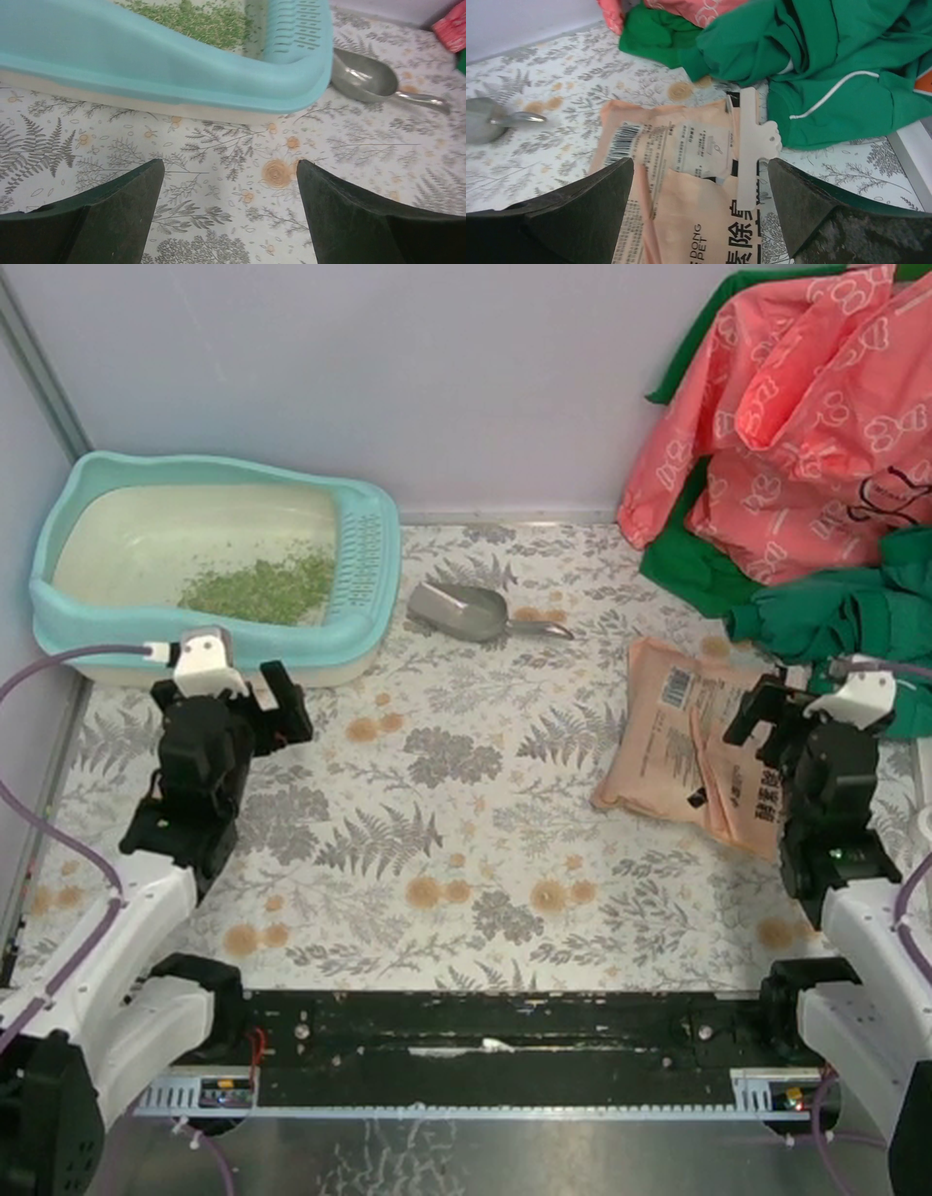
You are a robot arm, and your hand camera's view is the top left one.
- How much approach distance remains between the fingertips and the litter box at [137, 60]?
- 11.0 centimetres
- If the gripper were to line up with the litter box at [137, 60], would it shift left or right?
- left
